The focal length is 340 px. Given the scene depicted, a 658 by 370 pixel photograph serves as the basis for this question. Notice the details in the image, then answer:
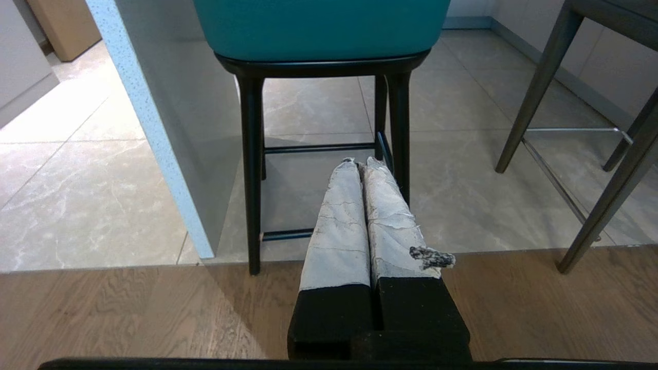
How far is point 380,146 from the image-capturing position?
41.11 inches

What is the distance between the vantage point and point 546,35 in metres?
1.771

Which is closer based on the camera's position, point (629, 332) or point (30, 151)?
point (629, 332)

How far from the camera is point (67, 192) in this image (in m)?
1.116

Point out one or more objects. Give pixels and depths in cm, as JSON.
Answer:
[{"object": "teal stool", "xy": [321, 28], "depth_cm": 47.7}]

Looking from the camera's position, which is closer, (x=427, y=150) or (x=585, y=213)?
(x=585, y=213)

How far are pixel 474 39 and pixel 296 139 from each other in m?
1.584

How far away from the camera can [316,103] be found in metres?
1.583

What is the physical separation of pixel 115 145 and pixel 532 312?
5.024ft

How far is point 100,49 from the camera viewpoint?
2.089 metres

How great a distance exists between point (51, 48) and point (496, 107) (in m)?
2.563

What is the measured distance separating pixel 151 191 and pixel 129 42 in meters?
0.706

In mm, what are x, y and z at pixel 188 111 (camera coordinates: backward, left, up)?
(-769, 327, 180)

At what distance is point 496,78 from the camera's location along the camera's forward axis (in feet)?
5.844

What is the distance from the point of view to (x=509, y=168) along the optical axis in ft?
4.027

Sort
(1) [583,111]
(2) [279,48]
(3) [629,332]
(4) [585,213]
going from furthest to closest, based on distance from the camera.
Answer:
(1) [583,111] → (4) [585,213] → (3) [629,332] → (2) [279,48]

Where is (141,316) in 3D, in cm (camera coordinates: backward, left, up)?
(-80.2, 46.0, -31.1)

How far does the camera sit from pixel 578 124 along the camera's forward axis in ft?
4.774
